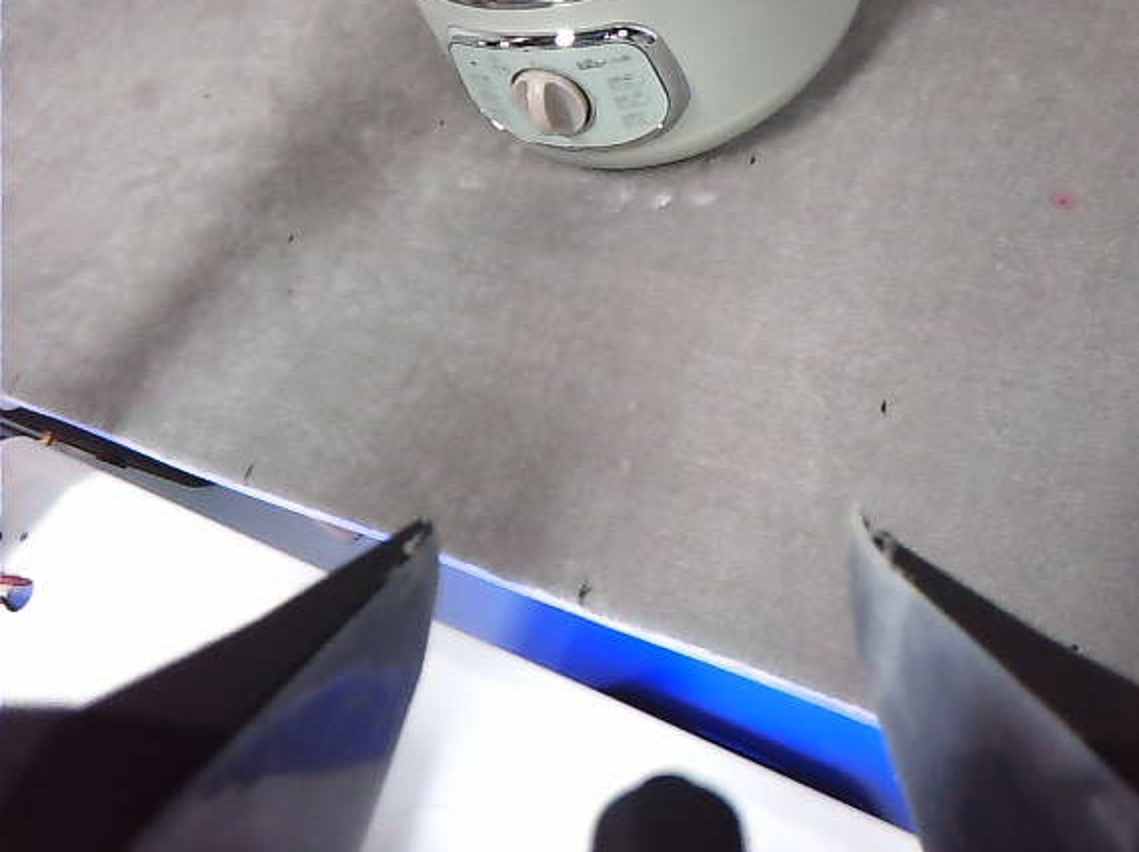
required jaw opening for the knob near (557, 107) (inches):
1.5
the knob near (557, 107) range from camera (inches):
17.1
